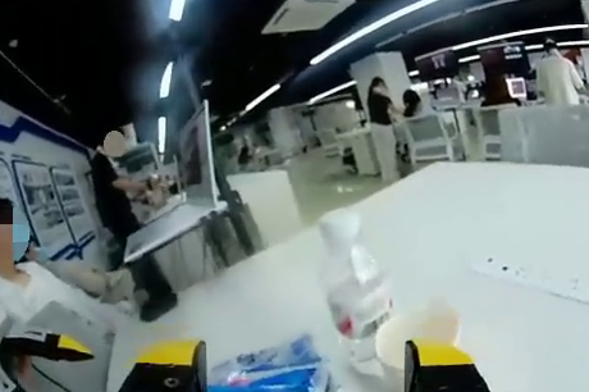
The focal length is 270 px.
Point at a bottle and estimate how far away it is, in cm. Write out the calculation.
Pixel: (359, 300)
Opposite edges: (326, 293), (384, 277)
Apparent size = √((384 - 326)² + (293 - 277)²) = 60 px
Physical size ≈ 5.2 cm
Distance = focal length · physical size / apparent size = 270 · 5.2 / 60 = 23.4 cm
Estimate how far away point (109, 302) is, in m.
1.21
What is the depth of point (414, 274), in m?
0.39
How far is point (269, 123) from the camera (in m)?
5.01
